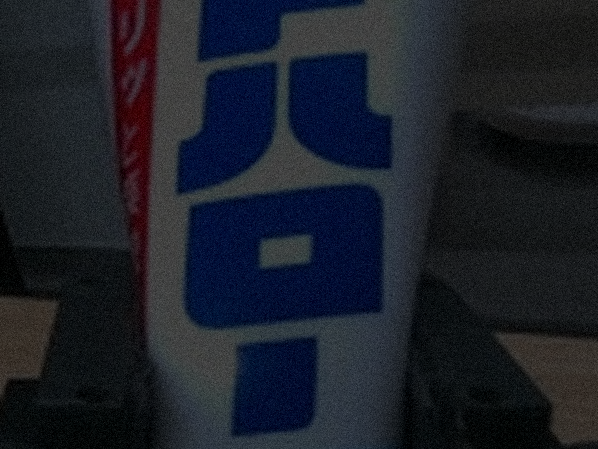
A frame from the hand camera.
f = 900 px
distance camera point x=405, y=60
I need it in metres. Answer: 0.089 meters.
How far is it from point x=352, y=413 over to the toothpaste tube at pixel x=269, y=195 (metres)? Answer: 0.022 meters.
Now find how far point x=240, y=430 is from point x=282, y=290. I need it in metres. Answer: 0.014 meters.
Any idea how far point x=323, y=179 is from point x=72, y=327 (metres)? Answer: 0.028 meters.
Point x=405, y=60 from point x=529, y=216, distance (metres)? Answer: 1.602 meters.
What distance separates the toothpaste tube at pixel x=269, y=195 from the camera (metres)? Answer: 0.085 meters.
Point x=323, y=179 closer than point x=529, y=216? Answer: Yes.
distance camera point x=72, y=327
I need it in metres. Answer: 0.087 meters.
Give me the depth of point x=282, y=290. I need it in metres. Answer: 0.084 meters.
